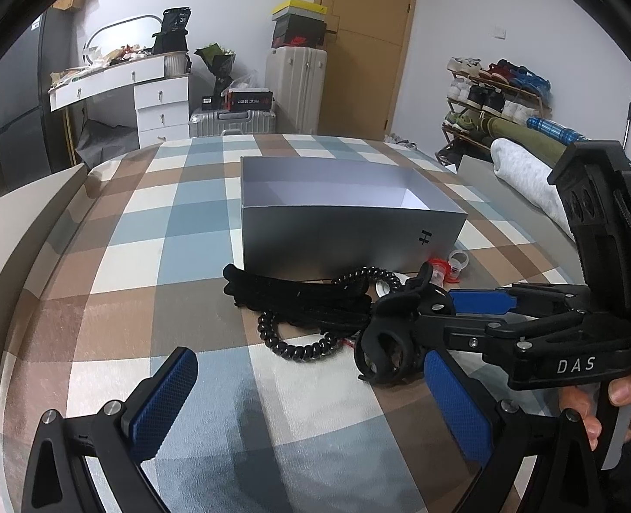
- In three-dimensional space, how far apart are the spot at pixel (324, 451) and the spot at pixel (401, 381), in centimeters?
= 6.5
- Is the spot at pixel (510, 365) farther from the camera than the spot at pixel (186, 61)?
= No
- how far apart the spot at pixel (407, 115) and the spot at pixel (186, 61)
I need it in centimeters.
= 181.2
- is the spot at pixel (324, 451) closer than 7.4 cm to the camera
= No
- The spot at pixel (407, 115) or the spot at pixel (401, 381): which one is farther away from the camera?
= spot at pixel (407, 115)
- Of the spot at pixel (143, 258) and the spot at pixel (217, 455), which is a longer way from the camera?
= spot at pixel (143, 258)
- need distance the spot at pixel (143, 258) to the spot at pixel (217, 455)
I need it in centimeters.
= 17.2
